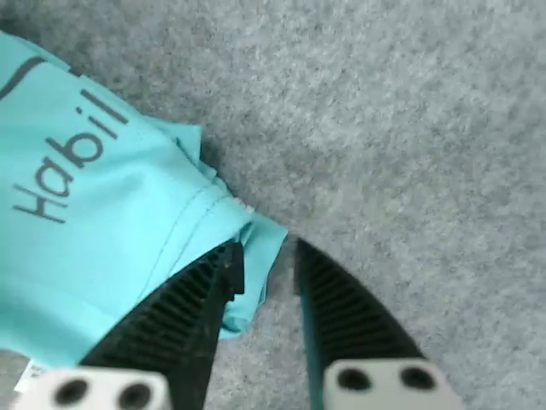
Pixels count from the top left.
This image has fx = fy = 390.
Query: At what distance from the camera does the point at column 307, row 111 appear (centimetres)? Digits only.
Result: 16.0
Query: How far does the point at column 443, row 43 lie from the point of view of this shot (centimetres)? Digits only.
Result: 14.8
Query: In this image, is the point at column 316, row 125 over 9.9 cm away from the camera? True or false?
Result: True
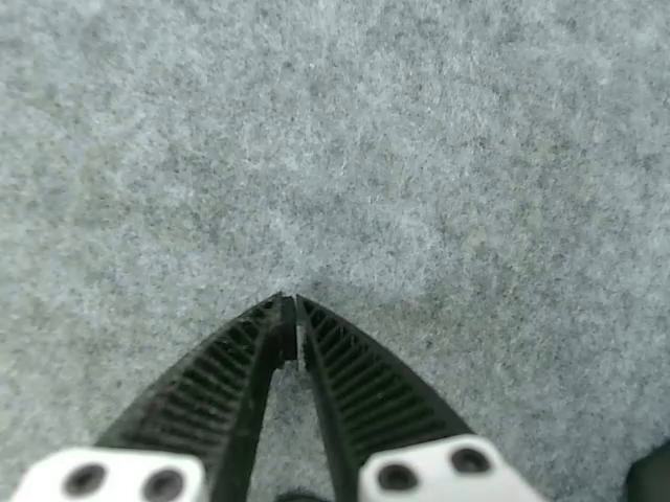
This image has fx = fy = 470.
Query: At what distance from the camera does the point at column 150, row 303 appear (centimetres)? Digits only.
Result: 14.4
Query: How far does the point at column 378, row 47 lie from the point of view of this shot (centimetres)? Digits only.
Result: 15.3
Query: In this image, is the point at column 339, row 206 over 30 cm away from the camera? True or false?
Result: False
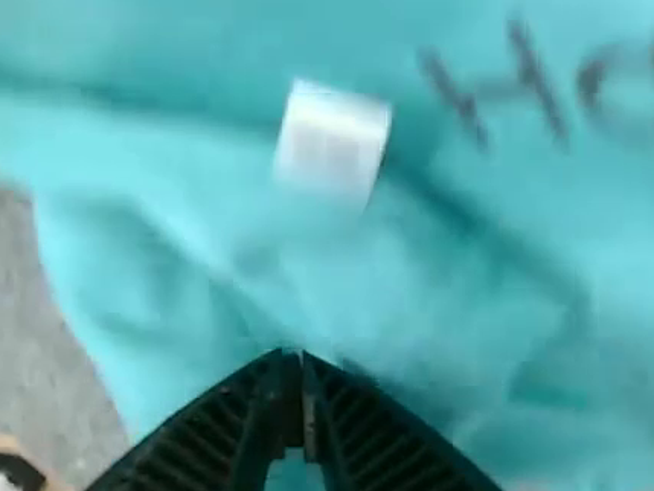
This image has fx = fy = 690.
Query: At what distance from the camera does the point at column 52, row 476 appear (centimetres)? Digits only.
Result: 22.8
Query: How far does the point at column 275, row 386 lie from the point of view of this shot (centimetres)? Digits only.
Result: 12.0
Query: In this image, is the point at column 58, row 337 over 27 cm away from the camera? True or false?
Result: False
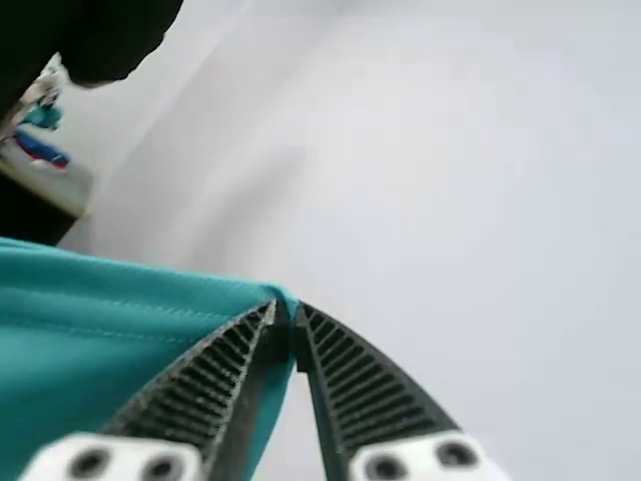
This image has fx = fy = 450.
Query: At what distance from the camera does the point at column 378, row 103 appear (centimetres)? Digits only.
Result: 90.4
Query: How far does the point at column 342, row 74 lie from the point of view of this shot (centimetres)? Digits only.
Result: 102.0
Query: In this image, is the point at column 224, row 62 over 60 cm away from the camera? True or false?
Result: True
